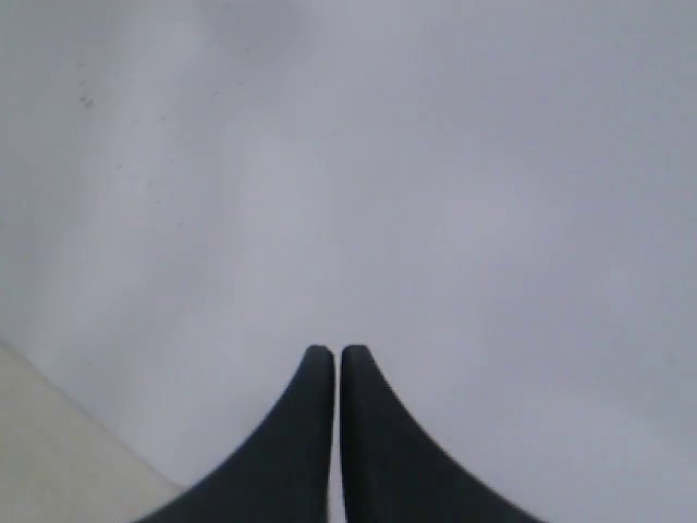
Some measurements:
Depth to pixel (96, 149), please.
(1) 205 mm (2) 964 mm (3) 344 mm (4) 576 mm
(4)

How far is pixel (473, 308) to pixel (505, 410)?
(1) 90 mm (2) 22 mm (3) 45 mm
(1)

What's the depth of pixel (82, 88) in this frame?
(1) 571 mm (2) 1170 mm (3) 2394 mm
(1)

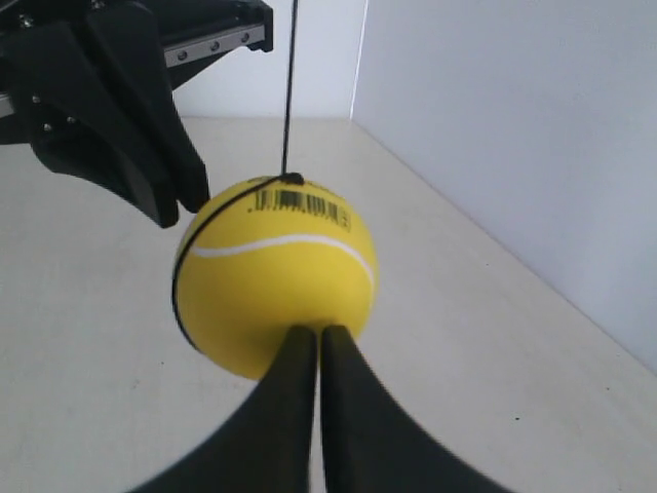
Depth to pixel (434, 126), please.
(1) 3184 mm (2) 324 mm (3) 1486 mm (4) 693 mm
(4)

How far is pixel (626, 195) to pixel (140, 220)?
(1) 218 mm (2) 49 mm (3) 103 mm (4) 459 mm
(4)

What's the depth of pixel (565, 145) in this frame?
(1) 238 mm (2) 482 mm
(2)

